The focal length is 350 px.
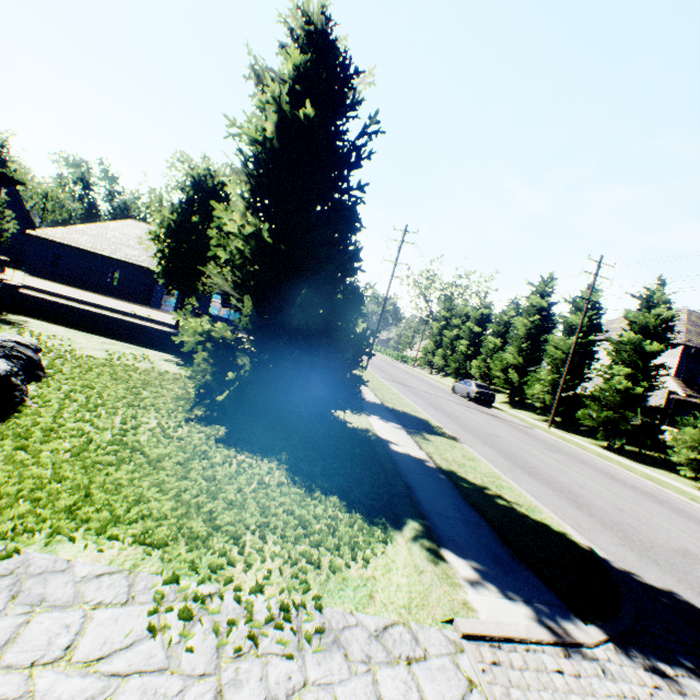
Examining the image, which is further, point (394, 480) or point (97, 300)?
point (97, 300)

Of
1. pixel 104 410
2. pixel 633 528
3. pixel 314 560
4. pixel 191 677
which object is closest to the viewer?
pixel 191 677

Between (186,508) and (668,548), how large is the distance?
9.49m

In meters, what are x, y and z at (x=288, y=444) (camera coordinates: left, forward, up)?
(1.24, 7.02, -1.90)

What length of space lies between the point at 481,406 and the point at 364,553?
82.1 feet

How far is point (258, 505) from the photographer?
4504mm

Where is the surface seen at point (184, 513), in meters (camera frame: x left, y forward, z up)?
(1.85, 3.91, -1.83)

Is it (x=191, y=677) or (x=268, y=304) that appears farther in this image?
(x=268, y=304)

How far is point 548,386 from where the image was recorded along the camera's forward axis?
25.9 metres

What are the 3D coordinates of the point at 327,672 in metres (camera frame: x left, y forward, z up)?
(0.17, 2.63, -2.42)

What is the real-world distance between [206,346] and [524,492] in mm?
7773

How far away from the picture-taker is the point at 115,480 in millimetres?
4184

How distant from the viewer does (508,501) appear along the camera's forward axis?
712 cm

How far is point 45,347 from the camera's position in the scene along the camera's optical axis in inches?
353

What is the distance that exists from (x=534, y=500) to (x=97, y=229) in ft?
134

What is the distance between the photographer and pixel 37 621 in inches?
94.8

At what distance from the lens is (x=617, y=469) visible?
15.5m

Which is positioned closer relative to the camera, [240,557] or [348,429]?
[240,557]

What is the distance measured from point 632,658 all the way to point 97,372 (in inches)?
403

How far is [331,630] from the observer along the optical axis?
3.01 m

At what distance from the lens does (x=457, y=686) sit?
111 inches

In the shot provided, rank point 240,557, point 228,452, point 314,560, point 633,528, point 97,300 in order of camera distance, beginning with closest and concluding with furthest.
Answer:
point 240,557 < point 314,560 < point 228,452 < point 633,528 < point 97,300

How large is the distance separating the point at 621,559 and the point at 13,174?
95142 mm
